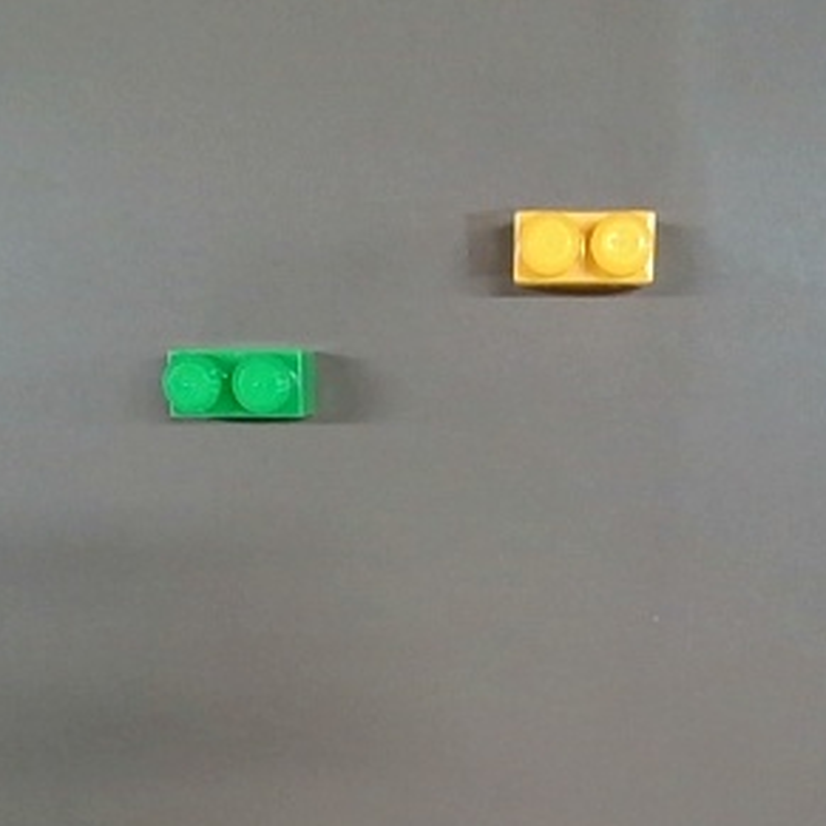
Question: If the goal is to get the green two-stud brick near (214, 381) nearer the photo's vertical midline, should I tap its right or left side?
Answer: left

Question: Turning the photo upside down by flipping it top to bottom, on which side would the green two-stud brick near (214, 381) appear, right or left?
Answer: left

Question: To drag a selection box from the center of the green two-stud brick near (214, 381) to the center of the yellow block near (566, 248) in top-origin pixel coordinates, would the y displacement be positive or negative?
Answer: negative

